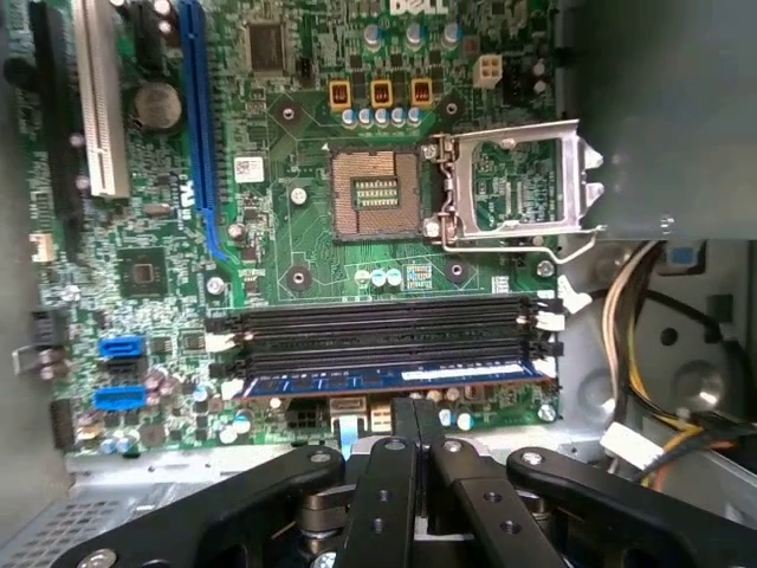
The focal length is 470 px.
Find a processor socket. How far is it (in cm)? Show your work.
Pixel: (373, 191)
Edge pixels: (375, 151), (377, 240)
Apparent size = sqrt((377 - 375)^2 + (240 - 151)^2) = 89 px
Physical size ≈ 4.1 cm
Depth = focal length * physical size / apparent size = 470 * 4.1 / 89 = 21.7 cm
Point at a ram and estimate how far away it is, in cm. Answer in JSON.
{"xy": [390, 376], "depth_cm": 21.0}
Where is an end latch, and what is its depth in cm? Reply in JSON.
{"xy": [547, 370], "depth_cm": 21.2}
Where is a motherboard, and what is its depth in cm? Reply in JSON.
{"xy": [297, 249], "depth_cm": 21.8}
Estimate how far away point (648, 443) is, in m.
0.207
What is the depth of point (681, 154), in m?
0.149
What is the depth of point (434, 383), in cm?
20.1
